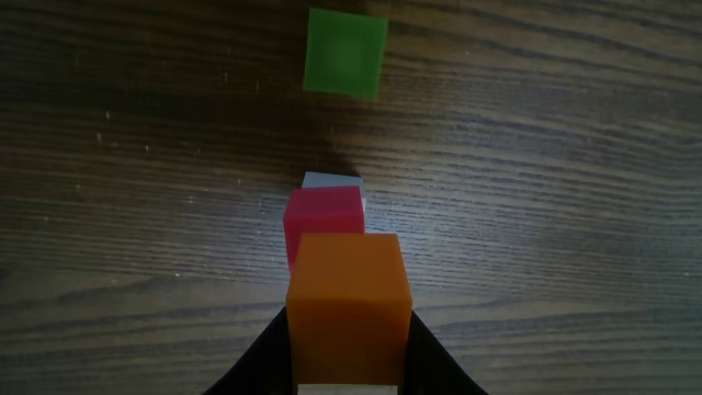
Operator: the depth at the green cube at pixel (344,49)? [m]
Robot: Around 0.117 meters.
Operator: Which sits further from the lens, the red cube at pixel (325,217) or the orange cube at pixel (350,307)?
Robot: That's the red cube.
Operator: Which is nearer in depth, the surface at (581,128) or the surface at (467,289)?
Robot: That's the surface at (581,128).
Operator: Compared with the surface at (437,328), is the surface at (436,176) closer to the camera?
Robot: yes
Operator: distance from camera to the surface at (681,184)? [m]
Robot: Estimated at 0.167 meters.
